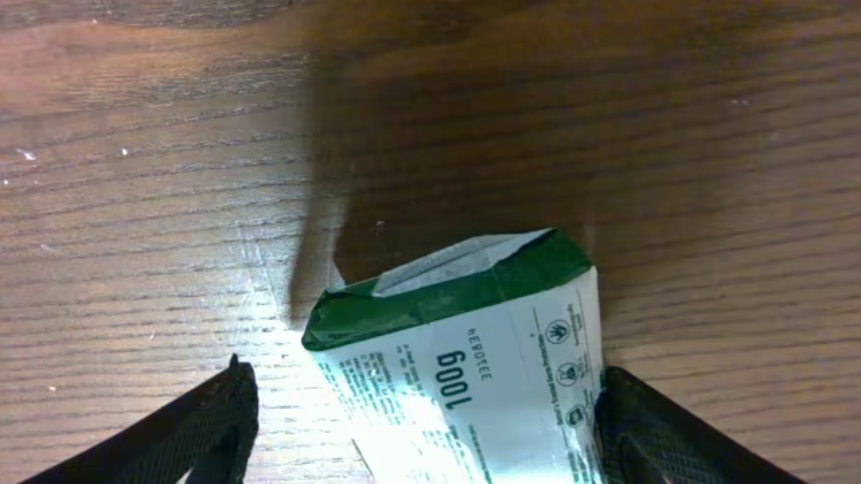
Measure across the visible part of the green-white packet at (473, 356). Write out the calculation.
Actual span ≈ 5.5 cm
Opposite edges: (312, 356), (600, 356)
Span in the image = 600 − 312 = 288 px
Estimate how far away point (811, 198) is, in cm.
9.5
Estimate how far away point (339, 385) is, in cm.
8.3
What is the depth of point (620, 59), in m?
0.087
